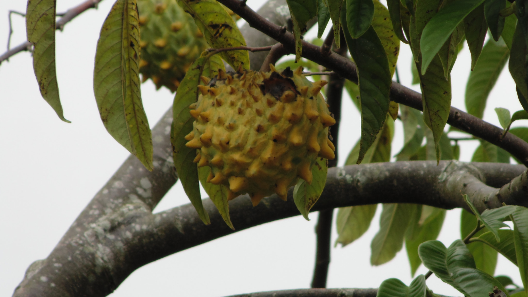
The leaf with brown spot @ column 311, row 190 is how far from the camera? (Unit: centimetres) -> 47.8
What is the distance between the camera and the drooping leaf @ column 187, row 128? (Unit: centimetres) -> 47.1
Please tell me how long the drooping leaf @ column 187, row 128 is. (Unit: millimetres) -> 120
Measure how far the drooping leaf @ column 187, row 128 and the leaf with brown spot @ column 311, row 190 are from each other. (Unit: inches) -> 3.9
